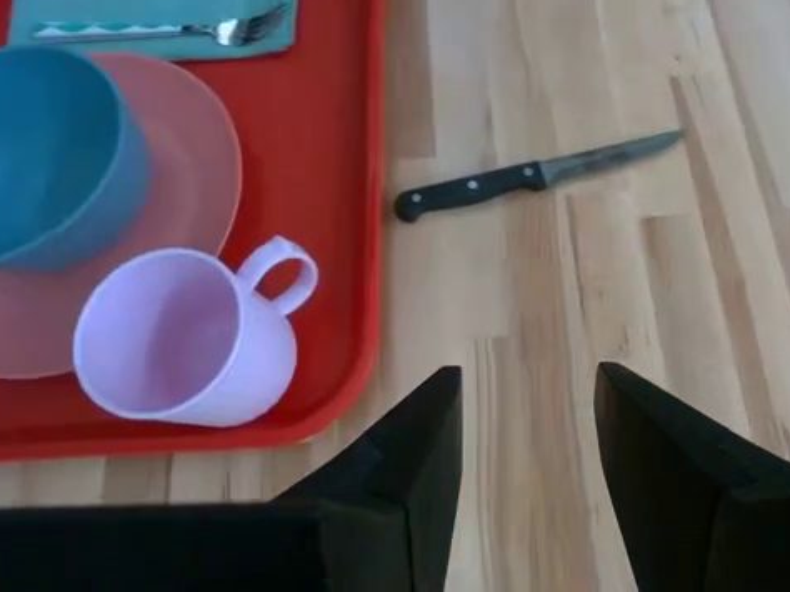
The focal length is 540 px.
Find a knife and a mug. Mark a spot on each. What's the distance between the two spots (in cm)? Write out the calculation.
Knife: pixel (537, 175), depth: about 37.2 cm
Mug: pixel (185, 351), depth: about 32.7 cm
Difference across the image: about 24.7 cm
Depth difference = 37.2 - 32.7 = 4.5 cm
Straight-line distance = sqrt(difference across the image^2 + depth difference^2) = sqrt(24.7^2 + 4.5^2) = 25.1 cm
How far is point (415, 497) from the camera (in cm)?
6.3
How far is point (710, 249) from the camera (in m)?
0.360
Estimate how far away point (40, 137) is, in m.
0.374
